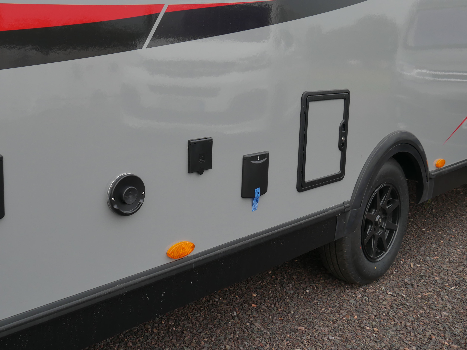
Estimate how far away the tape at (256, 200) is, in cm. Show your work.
Endpoints: (258, 187), (254, 210)
Physical span ≈ 7.8 cm
Span in the image = √((258 − 254)² + (210 − 187)²) = 23 px
Focal length ≈ 510 px
Distance from the camera = focal length × physical span / span in the image = 510 × 7.8 / 23 = 173.0 cm
